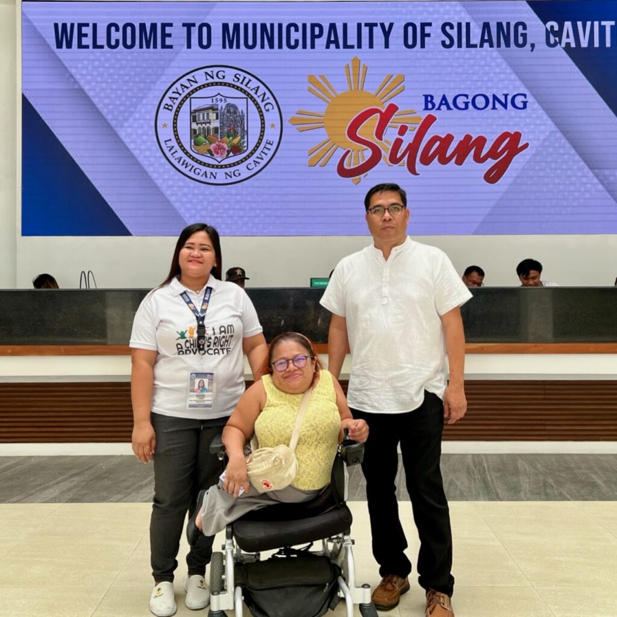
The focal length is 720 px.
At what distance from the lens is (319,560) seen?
7.29 ft

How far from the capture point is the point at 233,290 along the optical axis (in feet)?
8.24

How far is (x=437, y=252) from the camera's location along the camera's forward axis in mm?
2424

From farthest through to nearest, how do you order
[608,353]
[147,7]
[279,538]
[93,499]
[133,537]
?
1. [147,7]
2. [608,353]
3. [93,499]
4. [133,537]
5. [279,538]

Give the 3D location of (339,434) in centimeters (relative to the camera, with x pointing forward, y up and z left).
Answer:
(225, -39, -10)

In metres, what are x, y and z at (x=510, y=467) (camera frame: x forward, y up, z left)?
(4.44, -0.97, -1.24)

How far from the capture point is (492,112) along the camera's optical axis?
6812 mm

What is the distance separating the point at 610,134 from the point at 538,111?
698 millimetres

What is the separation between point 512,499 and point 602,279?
3.91 m

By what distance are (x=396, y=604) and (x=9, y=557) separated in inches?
62.2

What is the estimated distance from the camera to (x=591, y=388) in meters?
4.75

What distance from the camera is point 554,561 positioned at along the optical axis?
2.84 meters

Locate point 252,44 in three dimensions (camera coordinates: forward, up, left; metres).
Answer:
(6.82, 2.49, 0.53)

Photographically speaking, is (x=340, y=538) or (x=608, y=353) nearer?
(x=340, y=538)

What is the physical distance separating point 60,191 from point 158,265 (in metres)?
1.16

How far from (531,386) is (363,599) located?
2.92 meters

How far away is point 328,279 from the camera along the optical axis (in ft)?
20.0

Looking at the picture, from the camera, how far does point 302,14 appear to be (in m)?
6.79

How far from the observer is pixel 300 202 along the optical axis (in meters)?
6.89

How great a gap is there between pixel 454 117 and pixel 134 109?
3033 millimetres

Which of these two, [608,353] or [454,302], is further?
[608,353]

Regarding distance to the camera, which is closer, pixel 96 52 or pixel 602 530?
pixel 602 530

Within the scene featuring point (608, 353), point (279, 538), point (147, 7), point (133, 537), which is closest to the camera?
point (279, 538)
